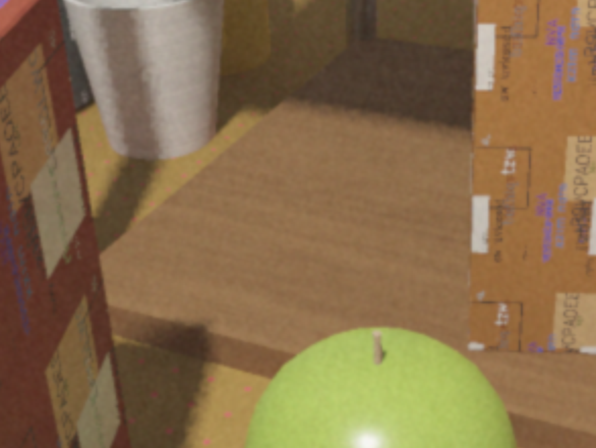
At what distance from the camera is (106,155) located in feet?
1.976

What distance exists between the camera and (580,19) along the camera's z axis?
0.342 m

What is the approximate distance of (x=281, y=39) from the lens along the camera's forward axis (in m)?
0.738

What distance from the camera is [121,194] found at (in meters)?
0.564

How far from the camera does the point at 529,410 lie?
38.2 cm

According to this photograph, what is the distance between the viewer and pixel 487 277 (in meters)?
0.395
